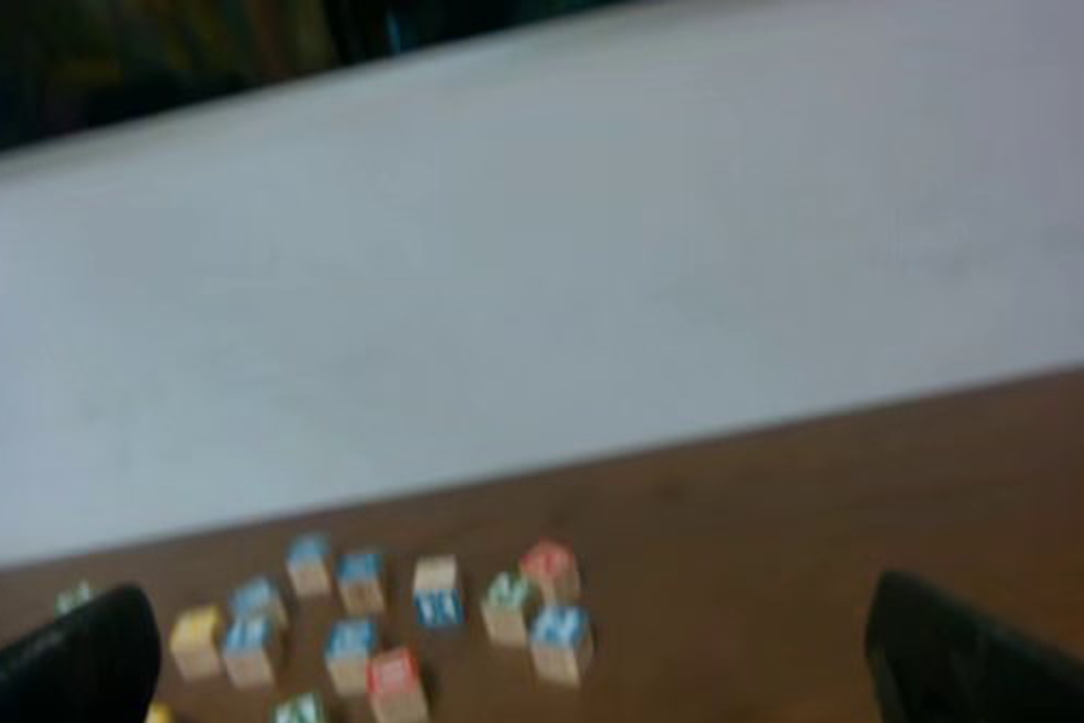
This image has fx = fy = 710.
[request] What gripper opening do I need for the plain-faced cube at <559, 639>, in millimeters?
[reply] Roughly 37 millimeters
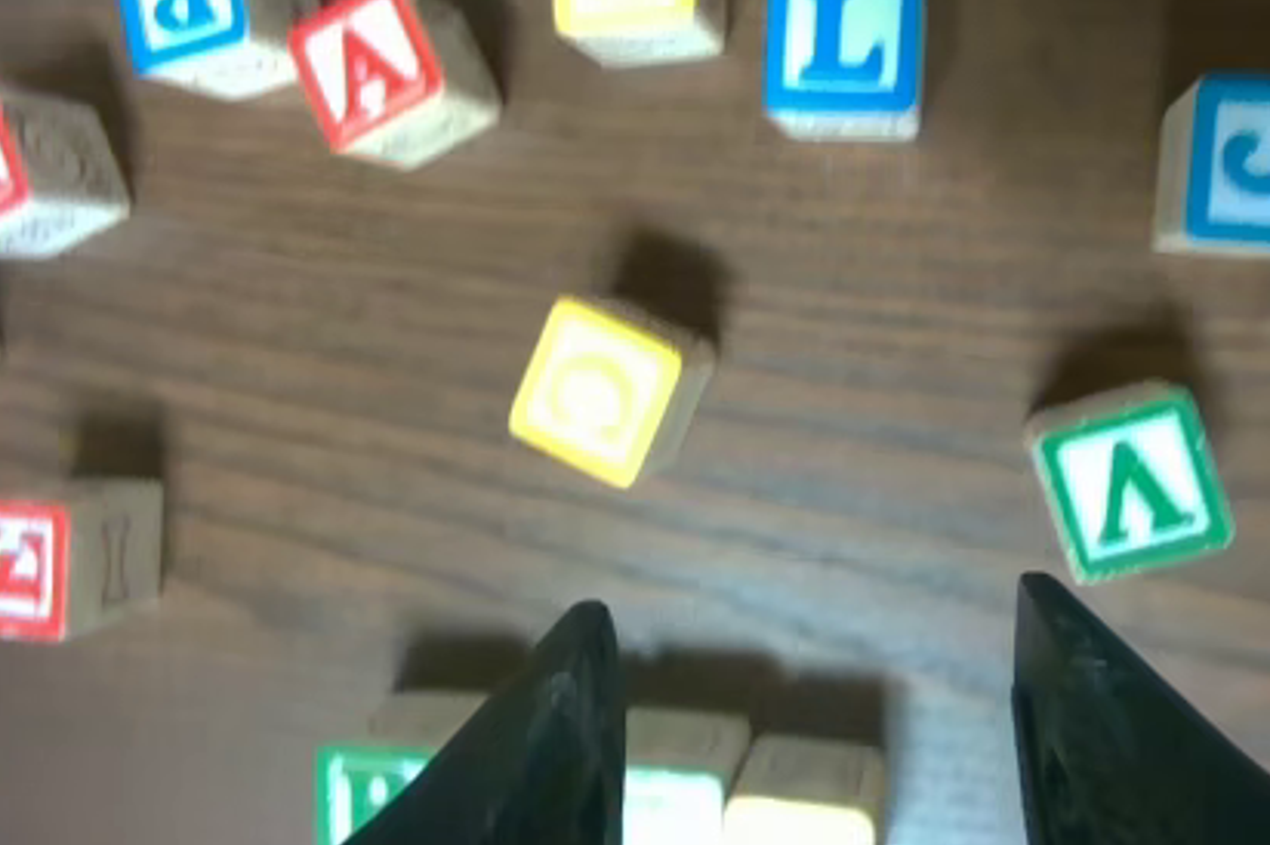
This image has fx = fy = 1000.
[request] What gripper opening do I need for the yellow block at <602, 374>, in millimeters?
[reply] Roughly 30 millimeters
